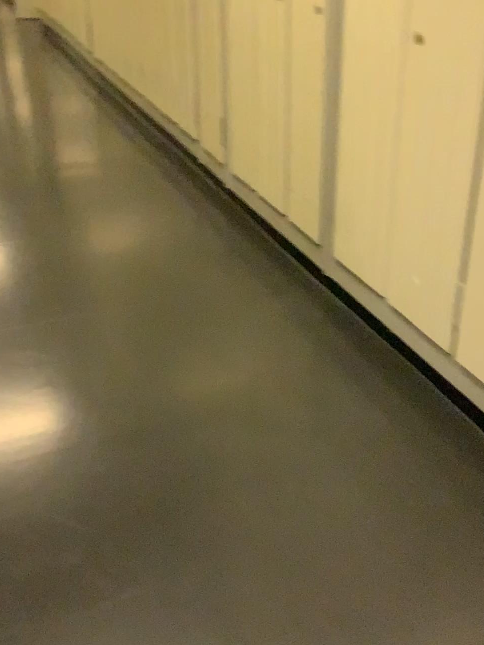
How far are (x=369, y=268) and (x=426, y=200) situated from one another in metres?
0.41

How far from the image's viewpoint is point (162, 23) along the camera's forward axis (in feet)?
13.0

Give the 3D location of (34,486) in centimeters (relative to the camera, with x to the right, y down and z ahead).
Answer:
(-51, 41, 201)

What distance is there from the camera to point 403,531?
186 centimetres

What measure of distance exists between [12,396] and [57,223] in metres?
1.34

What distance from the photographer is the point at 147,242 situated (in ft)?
11.0

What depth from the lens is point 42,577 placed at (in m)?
1.76

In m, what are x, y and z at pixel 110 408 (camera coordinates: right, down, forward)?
(-0.38, 0.25, 2.32)

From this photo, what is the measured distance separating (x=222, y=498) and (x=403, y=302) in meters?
0.80

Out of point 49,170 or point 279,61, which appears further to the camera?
point 49,170

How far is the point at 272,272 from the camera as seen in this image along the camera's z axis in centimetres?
309

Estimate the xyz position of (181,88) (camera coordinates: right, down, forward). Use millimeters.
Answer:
(-295, -1148, 3920)

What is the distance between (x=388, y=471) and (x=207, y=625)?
0.65 m

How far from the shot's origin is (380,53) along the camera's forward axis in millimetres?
2175

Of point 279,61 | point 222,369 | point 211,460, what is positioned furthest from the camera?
point 279,61

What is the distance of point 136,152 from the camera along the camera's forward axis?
440 centimetres

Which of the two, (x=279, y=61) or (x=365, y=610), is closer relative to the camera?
(x=365, y=610)

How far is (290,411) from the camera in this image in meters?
2.28

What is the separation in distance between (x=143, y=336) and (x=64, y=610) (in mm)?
1139

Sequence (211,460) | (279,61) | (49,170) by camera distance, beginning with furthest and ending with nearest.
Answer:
(49,170) > (279,61) > (211,460)

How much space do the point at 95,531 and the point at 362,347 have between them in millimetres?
1081

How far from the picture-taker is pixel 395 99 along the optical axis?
2.15 meters

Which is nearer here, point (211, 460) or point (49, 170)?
point (211, 460)
